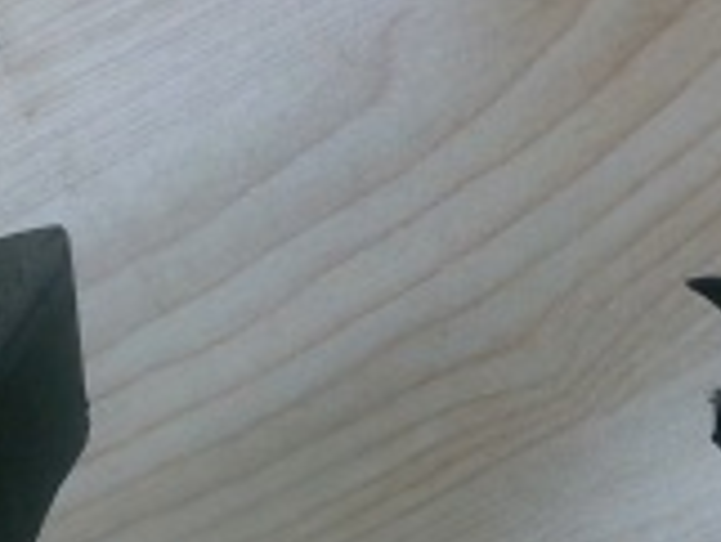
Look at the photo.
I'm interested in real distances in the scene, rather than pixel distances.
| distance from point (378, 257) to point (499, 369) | 3.0 centimetres. |
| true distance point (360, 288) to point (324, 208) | 1.7 centimetres. |
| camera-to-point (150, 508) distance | 17.3 centimetres. |
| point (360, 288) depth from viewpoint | 18.0 centimetres. |
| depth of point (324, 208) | 18.3 centimetres. |
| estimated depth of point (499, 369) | 17.6 centimetres. |
